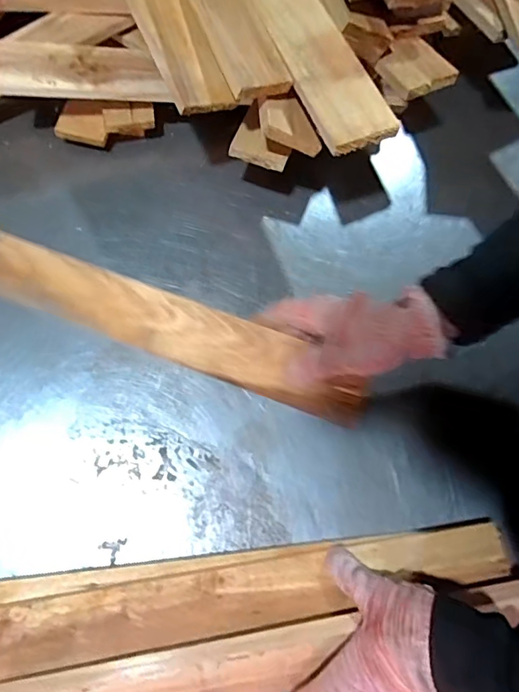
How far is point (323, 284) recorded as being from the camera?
1.838 ft

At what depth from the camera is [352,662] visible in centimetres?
41.5

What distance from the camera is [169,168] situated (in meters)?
0.572

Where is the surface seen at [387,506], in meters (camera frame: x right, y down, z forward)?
(0.116, 0.144, 0.514)

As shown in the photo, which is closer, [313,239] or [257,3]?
[257,3]

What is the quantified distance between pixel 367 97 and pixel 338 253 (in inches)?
7.21

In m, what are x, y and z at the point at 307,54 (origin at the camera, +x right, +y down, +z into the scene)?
(0.045, -0.275, 0.436)

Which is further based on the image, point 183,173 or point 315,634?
point 183,173

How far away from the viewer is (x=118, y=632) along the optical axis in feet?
1.438

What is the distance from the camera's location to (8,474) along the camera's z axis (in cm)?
48.3

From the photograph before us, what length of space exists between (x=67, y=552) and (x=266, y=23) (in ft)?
1.744

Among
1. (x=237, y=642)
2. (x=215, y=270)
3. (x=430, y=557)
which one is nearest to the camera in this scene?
(x=237, y=642)

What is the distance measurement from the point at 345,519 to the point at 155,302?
27.0cm

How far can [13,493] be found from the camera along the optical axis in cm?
48.0

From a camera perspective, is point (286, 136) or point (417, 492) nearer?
point (286, 136)

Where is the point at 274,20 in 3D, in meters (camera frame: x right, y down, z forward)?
(0.015, -0.321, 0.448)

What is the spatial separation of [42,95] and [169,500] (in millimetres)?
439

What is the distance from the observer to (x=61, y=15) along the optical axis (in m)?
0.506

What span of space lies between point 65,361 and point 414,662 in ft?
1.254

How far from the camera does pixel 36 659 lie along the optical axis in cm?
42.6

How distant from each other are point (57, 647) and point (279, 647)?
17.9 centimetres

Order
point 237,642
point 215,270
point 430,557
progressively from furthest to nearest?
point 215,270 > point 430,557 > point 237,642

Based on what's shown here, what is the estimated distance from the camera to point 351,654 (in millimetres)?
417
